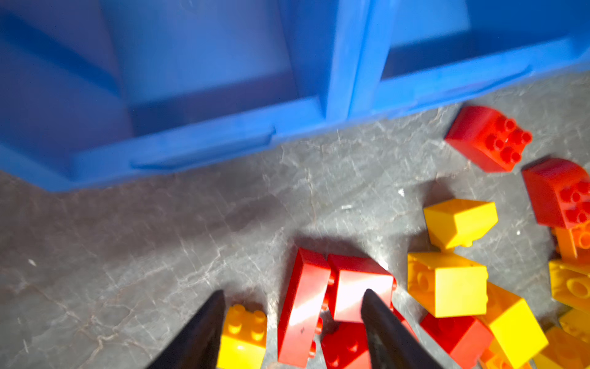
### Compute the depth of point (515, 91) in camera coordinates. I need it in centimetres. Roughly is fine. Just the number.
18

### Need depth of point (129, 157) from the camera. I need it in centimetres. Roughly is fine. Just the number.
10

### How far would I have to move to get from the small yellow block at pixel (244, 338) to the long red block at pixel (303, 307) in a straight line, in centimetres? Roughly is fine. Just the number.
4

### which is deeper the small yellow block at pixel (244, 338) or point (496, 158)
point (496, 158)

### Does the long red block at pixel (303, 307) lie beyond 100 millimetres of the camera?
Yes

